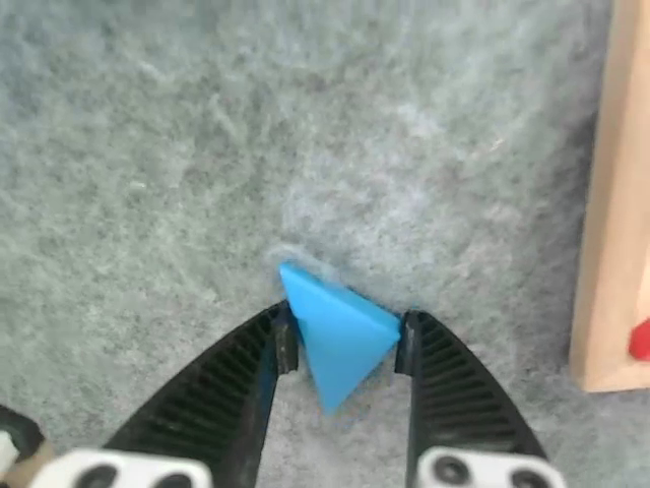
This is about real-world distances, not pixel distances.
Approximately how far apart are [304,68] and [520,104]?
4.4 centimetres

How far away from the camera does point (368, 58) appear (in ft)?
0.293

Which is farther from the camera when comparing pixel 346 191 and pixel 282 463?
pixel 282 463

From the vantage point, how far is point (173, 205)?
0.106 meters

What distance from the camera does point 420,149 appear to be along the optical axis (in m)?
0.098

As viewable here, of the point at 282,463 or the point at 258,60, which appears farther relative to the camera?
the point at 282,463

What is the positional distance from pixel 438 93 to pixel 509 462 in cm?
6.8

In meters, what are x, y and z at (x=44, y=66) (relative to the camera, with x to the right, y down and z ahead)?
(-0.058, -0.036, 0.092)

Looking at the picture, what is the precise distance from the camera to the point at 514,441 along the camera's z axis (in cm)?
8.2

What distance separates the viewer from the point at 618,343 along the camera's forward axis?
0.358 ft

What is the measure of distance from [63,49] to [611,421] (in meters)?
0.167

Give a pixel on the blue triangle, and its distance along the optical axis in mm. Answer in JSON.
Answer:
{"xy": [339, 322], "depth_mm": 112}

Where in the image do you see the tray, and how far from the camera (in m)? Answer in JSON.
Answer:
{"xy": [600, 204], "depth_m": 0.096}

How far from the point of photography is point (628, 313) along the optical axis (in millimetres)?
105

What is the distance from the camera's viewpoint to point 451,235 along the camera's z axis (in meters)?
0.107

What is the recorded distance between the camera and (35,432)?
145 millimetres

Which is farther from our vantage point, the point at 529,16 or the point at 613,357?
the point at 613,357

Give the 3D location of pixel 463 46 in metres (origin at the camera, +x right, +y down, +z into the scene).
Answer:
(0.024, -0.038, 0.088)

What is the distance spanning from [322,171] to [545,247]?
0.182 feet
